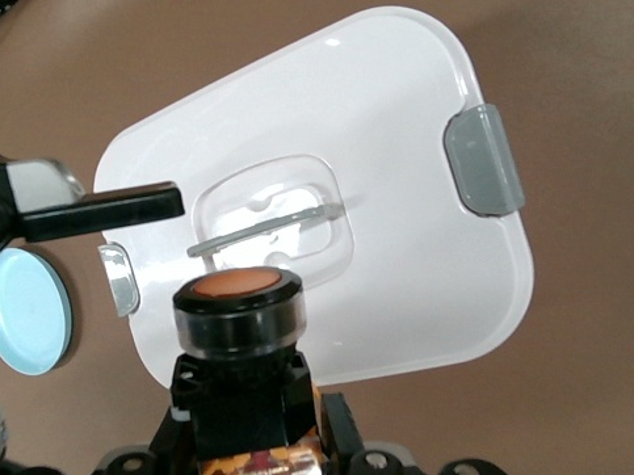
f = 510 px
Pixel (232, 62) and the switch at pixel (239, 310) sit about 47.5 centimeters from each other.
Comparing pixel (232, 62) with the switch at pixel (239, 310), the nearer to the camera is the switch at pixel (239, 310).
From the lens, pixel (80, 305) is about 67.3 centimeters away.
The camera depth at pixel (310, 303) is 37.0 centimeters.
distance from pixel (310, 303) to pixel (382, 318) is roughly 5.4 centimeters
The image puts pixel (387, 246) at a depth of 34.0 centimeters.
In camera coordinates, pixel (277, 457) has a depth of 13.3 centimeters.
